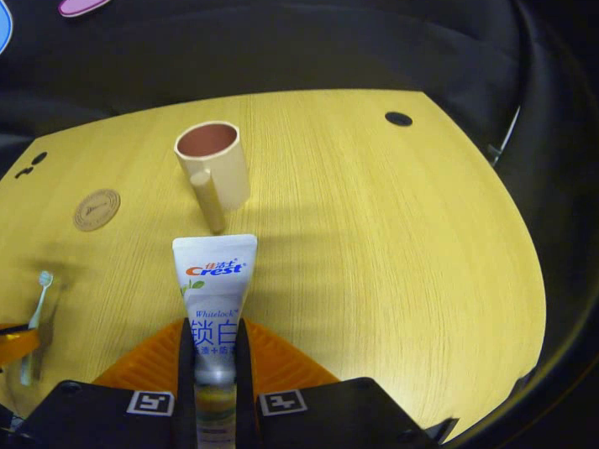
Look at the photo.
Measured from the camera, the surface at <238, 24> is 0.351 metres away.
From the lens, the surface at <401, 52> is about 0.445 metres away.
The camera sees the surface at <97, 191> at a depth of 0.363 metres.
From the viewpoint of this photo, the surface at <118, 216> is 0.333 metres away.
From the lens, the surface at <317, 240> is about 0.317 metres away.
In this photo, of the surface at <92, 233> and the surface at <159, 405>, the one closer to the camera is the surface at <159, 405>.
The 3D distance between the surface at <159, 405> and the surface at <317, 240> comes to 0.271 metres.
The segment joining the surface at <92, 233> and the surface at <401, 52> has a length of 0.711 metres.
